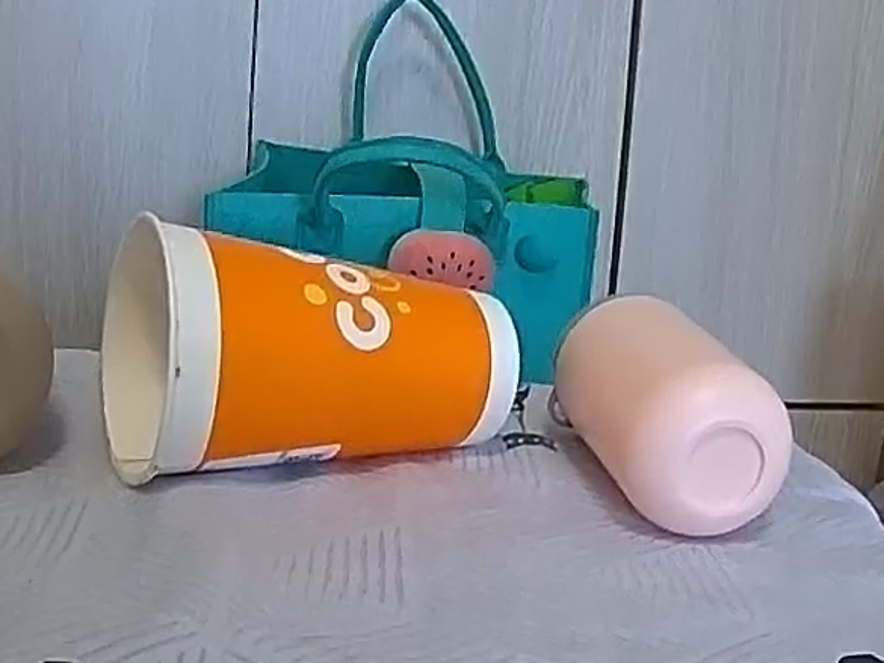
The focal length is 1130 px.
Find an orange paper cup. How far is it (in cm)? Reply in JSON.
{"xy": [312, 349], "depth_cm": 35.3}
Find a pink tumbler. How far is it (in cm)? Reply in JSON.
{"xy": [674, 414], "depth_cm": 34.2}
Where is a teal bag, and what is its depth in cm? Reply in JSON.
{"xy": [405, 213], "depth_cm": 81.4}
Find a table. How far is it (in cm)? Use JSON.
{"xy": [364, 648], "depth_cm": 27.3}
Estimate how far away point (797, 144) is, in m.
1.063
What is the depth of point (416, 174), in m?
0.859
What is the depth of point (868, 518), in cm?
39.1
